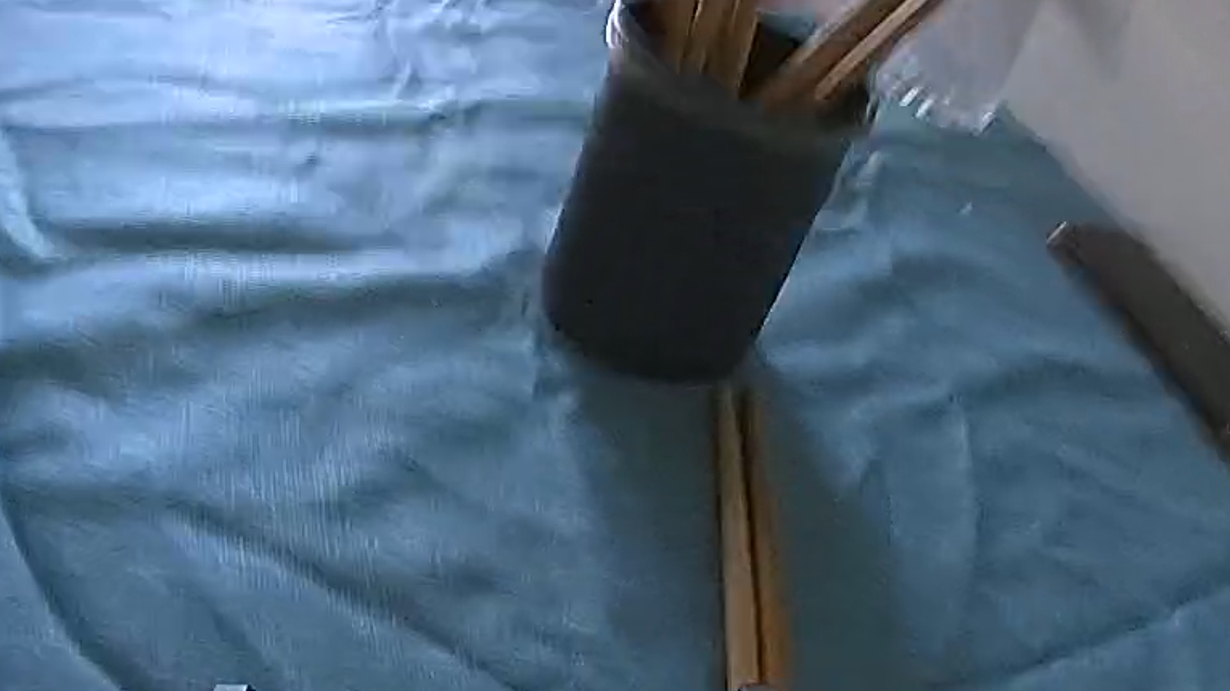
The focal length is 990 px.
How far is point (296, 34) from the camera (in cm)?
44.8
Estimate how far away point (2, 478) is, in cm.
23.6
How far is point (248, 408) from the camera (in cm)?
27.0
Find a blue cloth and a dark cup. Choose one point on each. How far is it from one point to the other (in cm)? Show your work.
Blue cloth: at (108, 355), depth ≈ 27.4 cm
Dark cup: at (688, 209), depth ≈ 26.7 cm
Difference across the image ≈ 17.2 cm
Depth difference = 27.4 − 26.7 = 0.7 cm
Total distance = √(difference across the image² + depth difference²) = √(17.2² + 0.7²) = 17.2 cm
